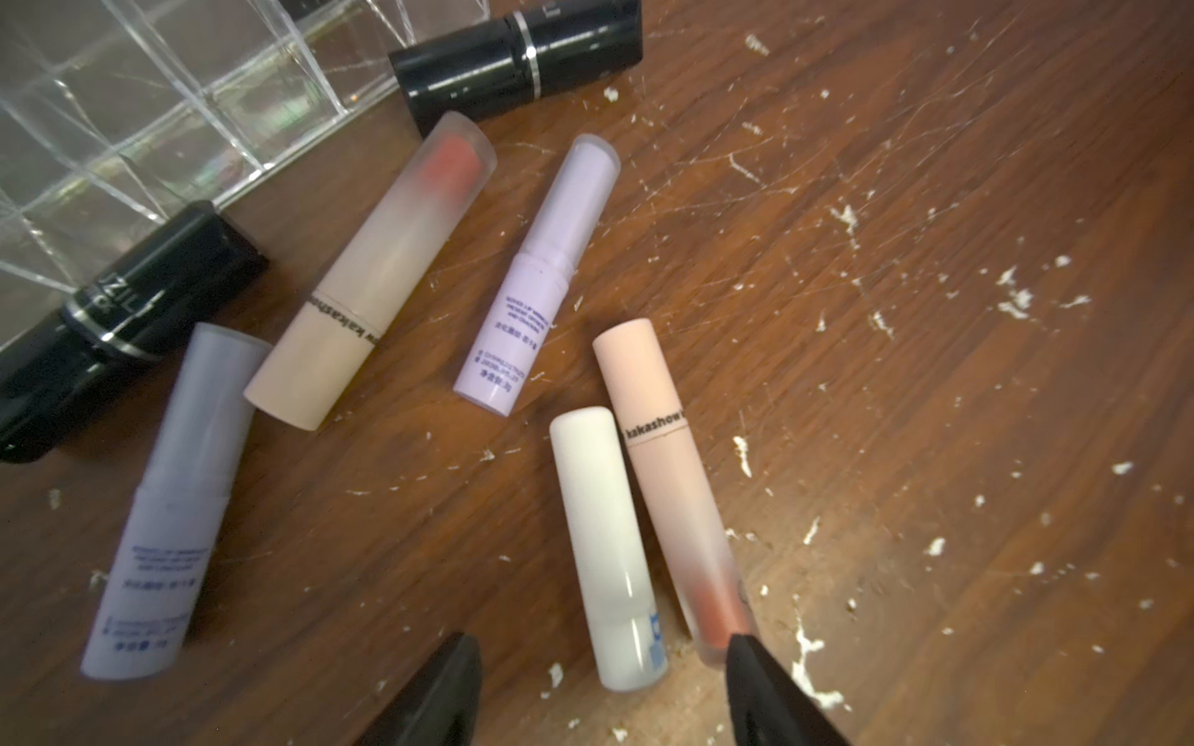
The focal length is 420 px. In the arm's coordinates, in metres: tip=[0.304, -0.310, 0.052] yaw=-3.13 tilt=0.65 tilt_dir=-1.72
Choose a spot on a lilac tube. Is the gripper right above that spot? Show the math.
Lilac tube: at (541, 273)
Going straight down, the gripper lands at: (591, 622)
Offset right in the picture ≈ -0.014 m
Offset up in the picture ≈ 0.087 m
Picture right, in the arm's axes = (cos(yaw), sin(yaw)) = (cos(-3.13), sin(-3.13)) = (-1.000, -0.012)
Picture up, in the arm's axes = (-sin(yaw), cos(yaw)) = (0.012, -1.000)
Move = offset right * picture right + offset up * picture up = -0.014 * (-1.000, -0.012) + 0.087 * (0.012, -1.000) = (0.015, -0.087) m
New position = tip + move = (0.304, -0.310) + (0.015, -0.087) = (0.319, -0.397) m
Length of the move = sqrt(0.015^2 + (-0.087)^2) = 0.088 m
Lined up (within 0.02 m)? 0.088 >= 0.02, so no
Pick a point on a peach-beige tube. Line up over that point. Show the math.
Peach-beige tube: at (648, 410)
Going straight down, the gripper lands at: (591, 622)
Offset right in the picture ≈ 0.017 m
Offset up in the picture ≈ 0.052 m
Picture right, in the arm's axes = (cos(yaw), sin(yaw)) = (cos(-3.13), sin(-3.13)) = (-1.000, -0.012)
Picture up, in the arm's axes = (-sin(yaw), cos(yaw)) = (0.012, -1.000)
Move = offset right * picture right + offset up * picture up = 0.017 * (-1.000, -0.012) + 0.052 * (0.012, -1.000) = (-0.016, -0.052) m
New position = tip + move = (0.304, -0.310) + (-0.016, -0.052) = (0.288, -0.362) m
Length of the move = sqrt((-0.016)^2 + (-0.052)^2) = 0.054 m
Lined up to begin with (within 0.02 m)? 0.054 >= 0.02, so no
